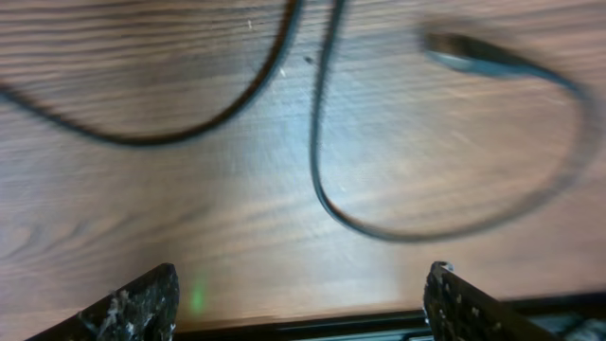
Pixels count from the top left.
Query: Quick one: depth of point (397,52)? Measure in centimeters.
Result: 12.0 centimeters from the camera.
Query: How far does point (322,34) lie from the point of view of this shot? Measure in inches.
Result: The depth is 4.5 inches.
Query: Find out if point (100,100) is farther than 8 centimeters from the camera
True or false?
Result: True.
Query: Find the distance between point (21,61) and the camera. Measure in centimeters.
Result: Estimated at 11.7 centimeters.
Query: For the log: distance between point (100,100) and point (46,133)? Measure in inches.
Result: roughly 1.4 inches
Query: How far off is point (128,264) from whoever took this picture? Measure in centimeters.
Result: About 23.0 centimeters.
